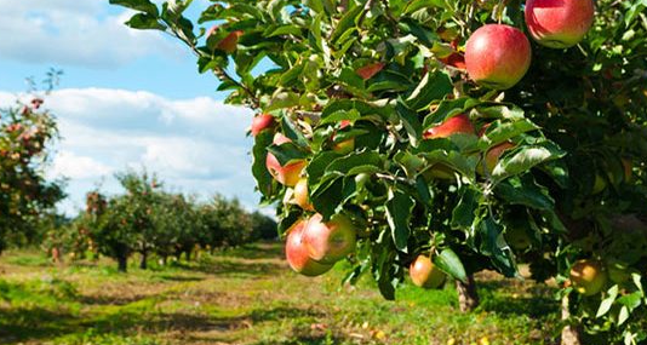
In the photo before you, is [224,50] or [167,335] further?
[167,335]

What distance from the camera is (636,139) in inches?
99.8

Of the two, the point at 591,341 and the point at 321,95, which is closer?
the point at 321,95

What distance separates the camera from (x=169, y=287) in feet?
72.4

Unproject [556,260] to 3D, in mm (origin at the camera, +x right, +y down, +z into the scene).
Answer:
(922, 352, 3051)

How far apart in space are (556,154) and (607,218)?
1.25m

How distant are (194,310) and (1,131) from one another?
5.00 metres

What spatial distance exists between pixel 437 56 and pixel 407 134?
0.30 metres

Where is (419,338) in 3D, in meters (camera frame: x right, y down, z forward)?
(1.18, 2.00, 9.58)

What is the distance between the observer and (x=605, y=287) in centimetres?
279

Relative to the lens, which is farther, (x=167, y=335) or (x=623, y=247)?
(x=167, y=335)

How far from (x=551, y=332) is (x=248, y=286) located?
13.6m

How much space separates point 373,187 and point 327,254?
0.22m

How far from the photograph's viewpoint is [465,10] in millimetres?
1996

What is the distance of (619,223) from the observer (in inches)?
109

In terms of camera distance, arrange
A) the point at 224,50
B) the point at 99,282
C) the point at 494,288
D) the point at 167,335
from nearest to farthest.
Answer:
the point at 224,50 → the point at 167,335 → the point at 494,288 → the point at 99,282

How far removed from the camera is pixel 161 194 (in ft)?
112

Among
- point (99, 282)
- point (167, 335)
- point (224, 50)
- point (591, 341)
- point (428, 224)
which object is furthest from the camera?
point (99, 282)

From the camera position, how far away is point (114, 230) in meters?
28.3

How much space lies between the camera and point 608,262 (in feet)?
8.88

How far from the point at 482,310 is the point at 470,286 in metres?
0.39

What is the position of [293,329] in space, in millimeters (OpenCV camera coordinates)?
(-390, 2307, 11958)

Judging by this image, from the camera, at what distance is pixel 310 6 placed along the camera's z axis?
2.10m
